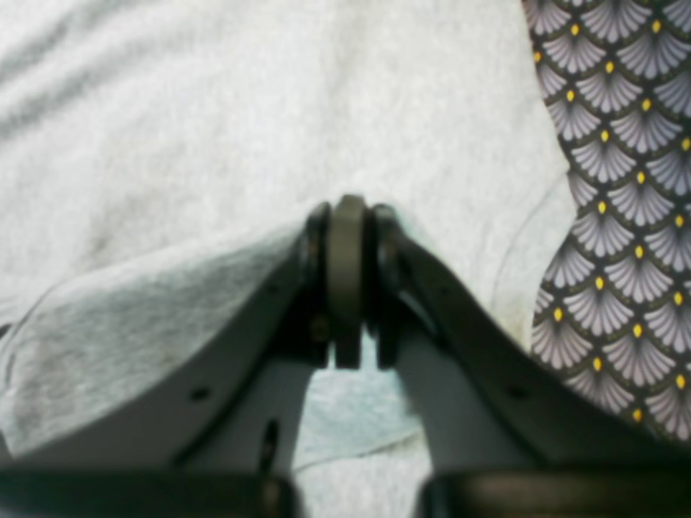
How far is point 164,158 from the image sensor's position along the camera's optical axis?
0.216 m

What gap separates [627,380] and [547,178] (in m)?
0.108

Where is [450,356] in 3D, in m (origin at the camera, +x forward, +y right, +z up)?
(0.067, 0.018, -0.017)

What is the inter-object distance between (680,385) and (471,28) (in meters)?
0.217

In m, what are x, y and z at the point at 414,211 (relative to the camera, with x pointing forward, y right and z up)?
(0.205, 0.037, 0.025)

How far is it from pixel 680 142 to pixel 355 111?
0.569ft

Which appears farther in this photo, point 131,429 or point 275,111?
point 275,111

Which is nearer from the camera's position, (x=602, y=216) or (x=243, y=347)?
(x=243, y=347)

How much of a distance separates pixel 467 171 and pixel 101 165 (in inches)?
7.71

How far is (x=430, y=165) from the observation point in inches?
8.24

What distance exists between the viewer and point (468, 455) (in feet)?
0.213

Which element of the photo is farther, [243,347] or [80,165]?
[80,165]

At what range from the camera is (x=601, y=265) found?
19.5 centimetres

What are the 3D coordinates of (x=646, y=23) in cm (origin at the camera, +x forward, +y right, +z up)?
(20.9, 16.7, 13.1)

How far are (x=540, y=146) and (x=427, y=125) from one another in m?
0.062

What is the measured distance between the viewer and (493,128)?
0.691 ft

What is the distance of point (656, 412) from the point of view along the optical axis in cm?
18.0

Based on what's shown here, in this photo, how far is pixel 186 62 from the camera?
0.739 ft

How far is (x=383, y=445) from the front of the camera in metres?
0.174

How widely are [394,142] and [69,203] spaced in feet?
0.575

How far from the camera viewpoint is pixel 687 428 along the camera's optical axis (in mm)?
178
